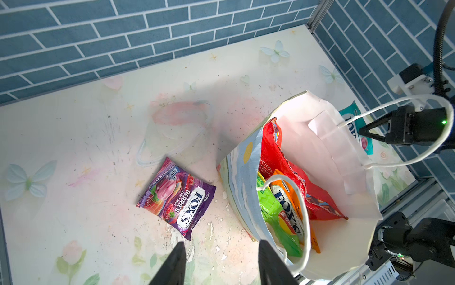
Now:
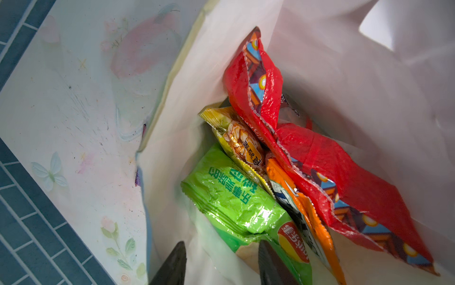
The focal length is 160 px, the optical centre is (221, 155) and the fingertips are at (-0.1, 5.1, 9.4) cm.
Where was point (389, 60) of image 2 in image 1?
[316, 138]
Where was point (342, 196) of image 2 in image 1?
[308, 192]
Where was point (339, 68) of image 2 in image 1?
[299, 142]
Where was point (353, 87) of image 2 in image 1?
[304, 151]
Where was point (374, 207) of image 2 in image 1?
[318, 196]
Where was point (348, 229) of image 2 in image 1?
[311, 204]
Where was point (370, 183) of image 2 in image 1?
[314, 188]
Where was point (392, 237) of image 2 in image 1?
[329, 206]
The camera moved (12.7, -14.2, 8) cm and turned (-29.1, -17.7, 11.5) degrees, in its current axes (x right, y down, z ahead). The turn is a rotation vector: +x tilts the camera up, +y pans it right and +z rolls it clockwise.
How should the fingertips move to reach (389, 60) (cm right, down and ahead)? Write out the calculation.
Match in image 1: (316, 138)
Lens distortion: small
Corrected for the turn = (316, 138) rotated by (29.1, 17.7, -11.5) degrees = (432, -28)
Shift in y = -28 − 60 = -88 px
Pixels from centre = -28 − 155 = -183 px
Depth = (focal length × move down − pixels from centre × move ahead) ÷ shift = (160 × (-14.2) − (-183) × 8) ÷ (-88) = (-2272 − (-1464)) ÷ (-88) = -808 ÷ (-88) = 9.2 cm
Right of the camera ≈ 9.7 cm
Down from the camera ≈ -5.1 cm
From the fingertips = (right, down, depth) − fingertips = (9.7, -5.1, 9.2) − (-0.1, 5.1, 9.4) = (9.8, -10.2, -0.2) cm
Between the fingers? no
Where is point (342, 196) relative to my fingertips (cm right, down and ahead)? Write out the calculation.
Match in image 1: (308, 192)
Lens distortion: small
Corrected for the turn = (308, 192) rotated by (29.1, 17.7, -11.5) degrees = (394, 76)
Shift in y = 76 − 196 = -120 px
Pixels from centre = 76 − 155 = -79 px
Depth = (focal length × move down − pixels from centre × move ahead) ÷ shift = (160 × (-14.2) − (-79) × 8) ÷ (-120) = (-2272 − (-632)) ÷ (-120) = -1640 ÷ (-120) = 13.7 cm
Right of the camera ≈ 10.4 cm
Down from the camera ≈ 3.2 cm
From the fingertips = (right, down, depth) − fingertips = (10.4, 3.2, 13.7) − (-0.1, 5.1, 9.4) = (10.5, -1.9, 4.3) cm
Between the fingers? no
